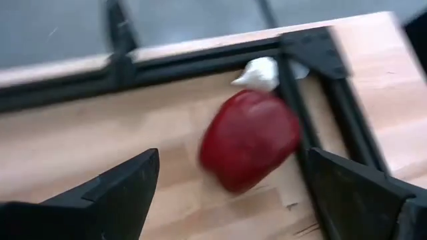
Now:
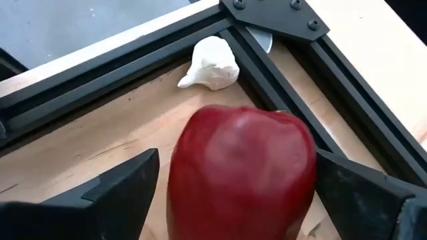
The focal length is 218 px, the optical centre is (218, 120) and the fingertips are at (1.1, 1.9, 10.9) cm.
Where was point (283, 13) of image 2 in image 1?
[320, 55]
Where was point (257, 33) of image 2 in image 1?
[299, 63]
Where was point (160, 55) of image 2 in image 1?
[226, 61]
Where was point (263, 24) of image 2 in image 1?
[303, 59]
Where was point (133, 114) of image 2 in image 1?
[199, 92]
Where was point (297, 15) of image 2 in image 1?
[329, 59]
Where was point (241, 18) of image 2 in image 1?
[288, 51]
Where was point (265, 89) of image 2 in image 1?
[290, 103]
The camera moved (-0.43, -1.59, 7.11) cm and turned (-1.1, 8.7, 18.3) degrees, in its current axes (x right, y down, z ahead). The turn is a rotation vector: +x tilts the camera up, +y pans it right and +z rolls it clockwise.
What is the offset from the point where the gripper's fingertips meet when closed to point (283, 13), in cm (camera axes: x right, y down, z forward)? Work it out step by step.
In image 1: (320, 55)
Lens distortion: small
Corrected for the turn = (320, 55) rotated by (1.1, -8.7, -18.3) degrees = (259, 31)
Parallax in x = 259 - 283 = -24 px
Pixels from centre = 259 - 218 = 41 px
Depth = (focal length * move right - pixels from centre * move ahead) / parallax = (218 * (-0.43) - 41 * 7.11) / (-24) = (-93.74 - 291.51) / (-24) = -385.25 / (-24) = 16.1 cm
Right of the camera = (x - centre x) * depth / focal length = (283 - 218) * 16.1 / 218 = 4.8 cm
Down from the camera = (y - centre y) * depth / focal length = (13 - 120) * 16.1 / 218 = -7.9 cm
Offset = (right, down, depth) - fingertips = (4.8, -7.9, 16.1) - (1.1, 1.9, 10.9) = (3.7, -9.8, 5.2) cm
Between the fingers? no
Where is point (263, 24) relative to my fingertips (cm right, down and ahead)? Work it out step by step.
In image 1: (303, 59)
Lens distortion: small
Corrected for the turn = (303, 59) rotated by (1.1, -8.7, -18.3) degrees = (245, 39)
Parallax in x = 245 - 263 = -18 px
Pixels from centre = 245 - 218 = 27 px
Depth = (focal length * move right - pixels from centre * move ahead) / parallax = (218 * (-0.43) - 27 * 7.11) / (-18) = (-93.74 - 191.97) / (-18) = -285.71 / (-18) = 15.9 cm
Right of the camera = (x - centre x) * depth / focal length = (263 - 218) * 15.9 / 218 = 3.3 cm
Down from the camera = (y - centre y) * depth / focal length = (24 - 120) * 15.9 / 218 = -7.0 cm
Offset = (right, down, depth) - fingertips = (3.3, -7.0, 15.9) - (1.1, 1.9, 10.9) = (2.2, -8.9, 5.0) cm
Between the fingers? no
